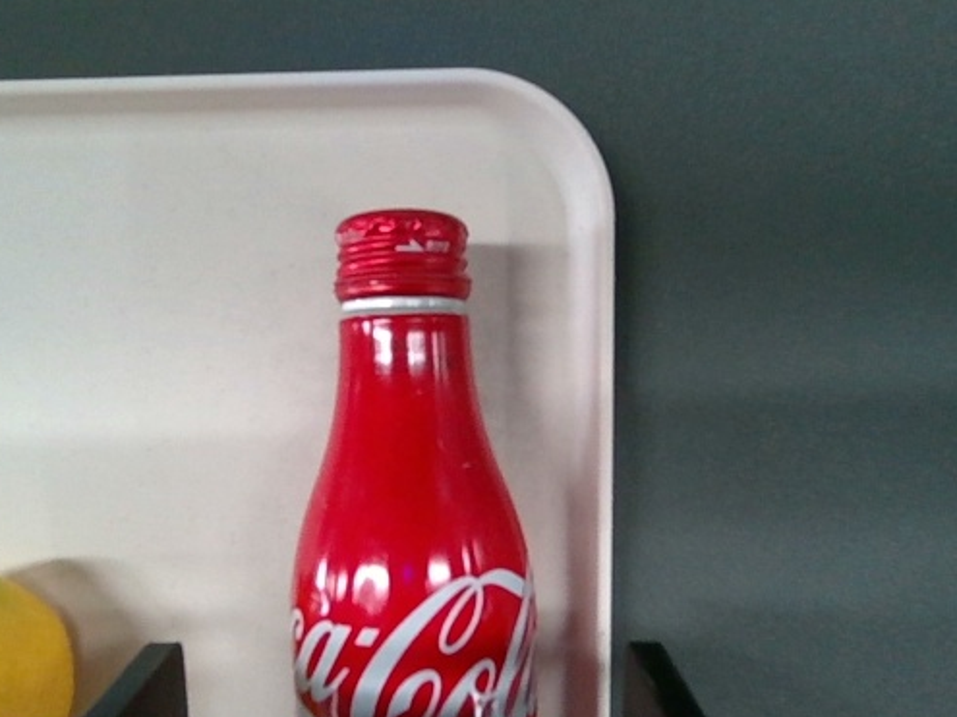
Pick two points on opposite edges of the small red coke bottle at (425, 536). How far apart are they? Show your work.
Actual span ~ 4.6 cm
Edges: (300, 536), (522, 536)
Apparent span = 522 - 300 = 222 px
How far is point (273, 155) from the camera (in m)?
0.190
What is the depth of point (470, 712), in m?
0.140
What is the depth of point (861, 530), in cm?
18.5
